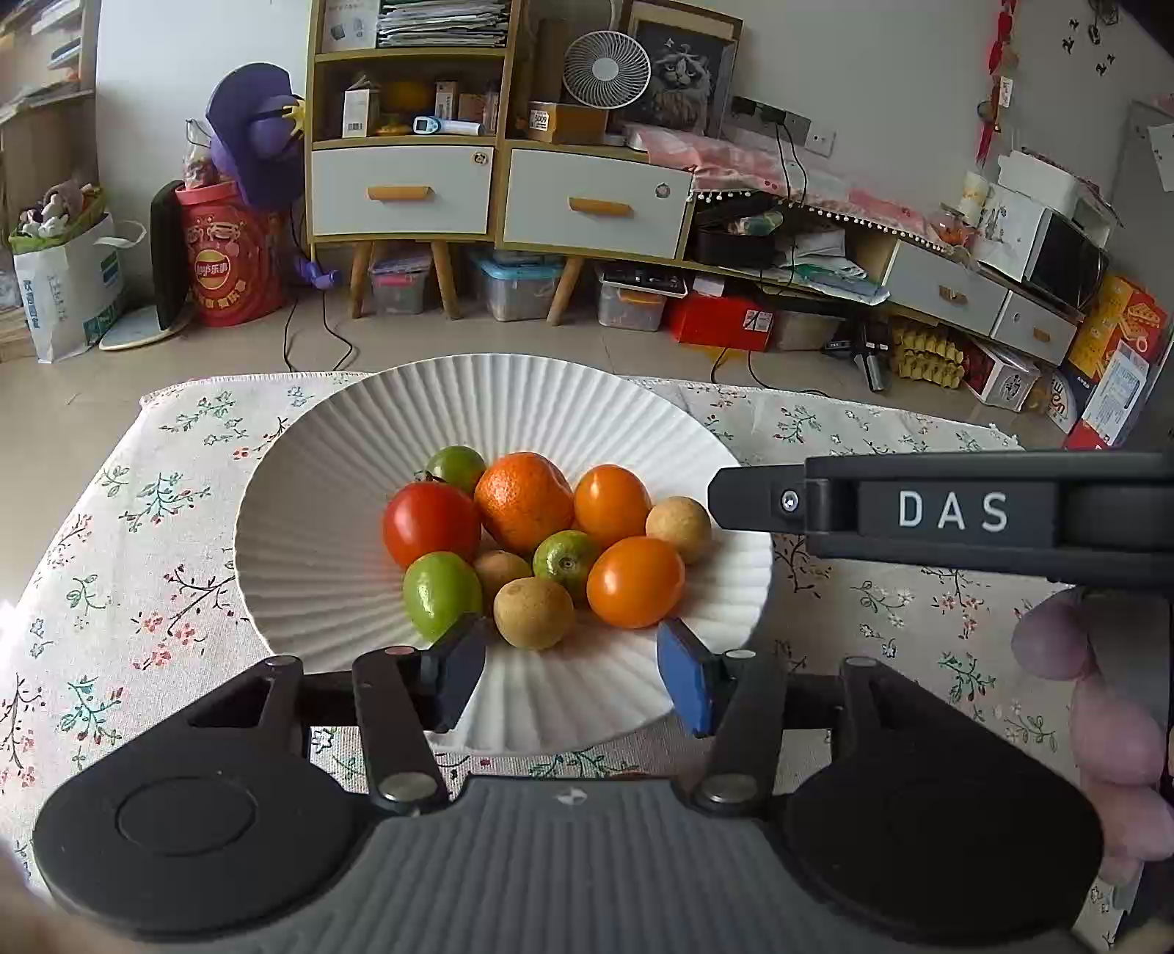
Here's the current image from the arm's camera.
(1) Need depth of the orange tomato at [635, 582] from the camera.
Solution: 17.6 cm.
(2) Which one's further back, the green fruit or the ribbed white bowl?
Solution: The ribbed white bowl.
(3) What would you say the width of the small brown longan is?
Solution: 2.7 cm.
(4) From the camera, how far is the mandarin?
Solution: 20.7 cm.
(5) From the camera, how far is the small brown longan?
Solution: 17.2 cm.
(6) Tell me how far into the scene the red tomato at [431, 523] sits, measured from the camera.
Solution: 19.4 cm.
